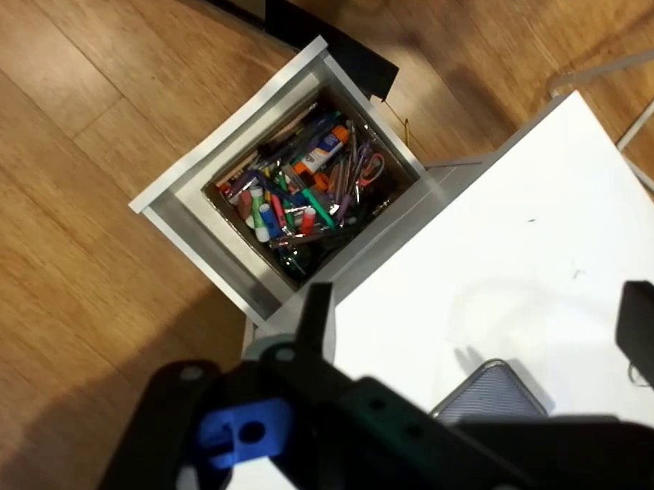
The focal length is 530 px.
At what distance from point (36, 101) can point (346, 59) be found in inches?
23.96

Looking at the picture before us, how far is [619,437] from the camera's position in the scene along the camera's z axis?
0.088m

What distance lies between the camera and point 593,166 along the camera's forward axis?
1.534 feet

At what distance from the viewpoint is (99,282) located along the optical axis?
1.144 metres

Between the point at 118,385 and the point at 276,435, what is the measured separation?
3.840 ft

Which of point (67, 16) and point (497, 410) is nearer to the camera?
point (497, 410)

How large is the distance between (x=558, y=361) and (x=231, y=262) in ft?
1.534

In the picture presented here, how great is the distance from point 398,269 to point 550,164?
0.558 feet

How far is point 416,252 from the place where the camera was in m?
0.459

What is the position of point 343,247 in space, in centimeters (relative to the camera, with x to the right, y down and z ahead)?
(2.5, 0.3, 78.0)

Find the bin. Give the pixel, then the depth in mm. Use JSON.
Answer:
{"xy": [490, 392], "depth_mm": 479}

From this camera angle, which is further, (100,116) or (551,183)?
(100,116)

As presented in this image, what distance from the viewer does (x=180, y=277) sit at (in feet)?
3.813

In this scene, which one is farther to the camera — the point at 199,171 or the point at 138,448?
the point at 199,171

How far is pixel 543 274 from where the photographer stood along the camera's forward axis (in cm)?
47.4

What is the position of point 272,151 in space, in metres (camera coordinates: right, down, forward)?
(-0.076, -0.134, 0.761)

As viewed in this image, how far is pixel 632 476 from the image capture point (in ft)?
0.258

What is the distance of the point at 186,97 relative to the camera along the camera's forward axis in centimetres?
111.5
